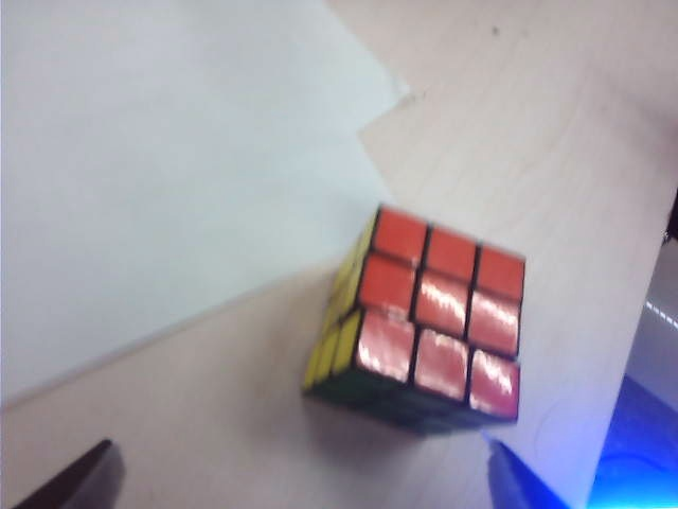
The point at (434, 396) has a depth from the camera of 14 cm.
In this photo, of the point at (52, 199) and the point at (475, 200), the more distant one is the point at (475, 200).
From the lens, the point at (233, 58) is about 24 cm away.
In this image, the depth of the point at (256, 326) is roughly 19 cm.
